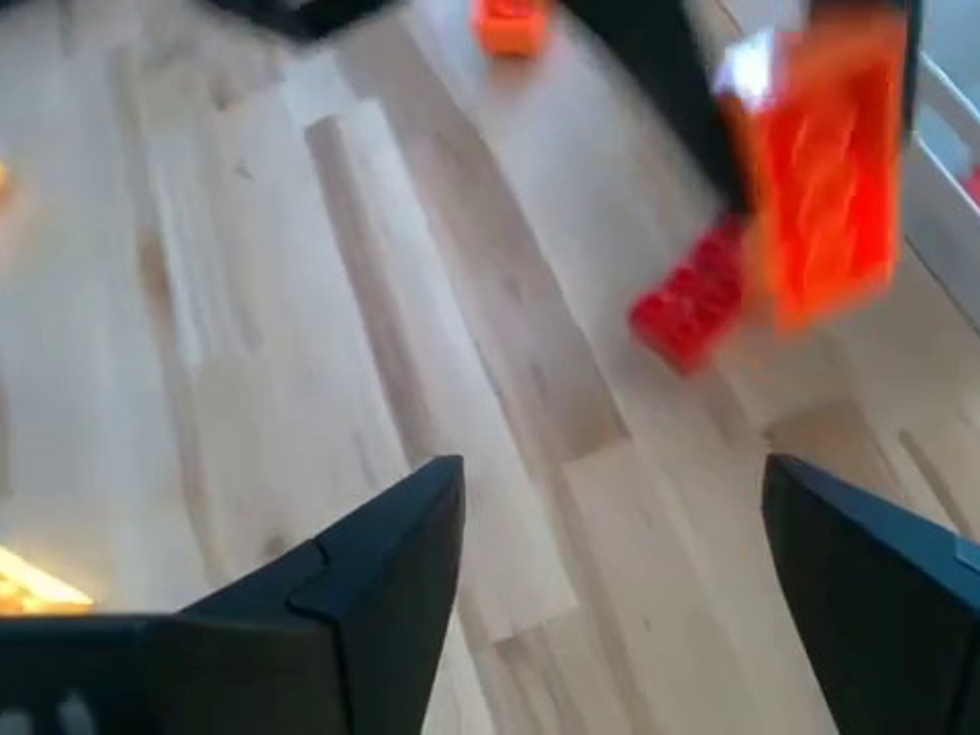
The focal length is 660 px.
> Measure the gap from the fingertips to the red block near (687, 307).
15.7 centimetres
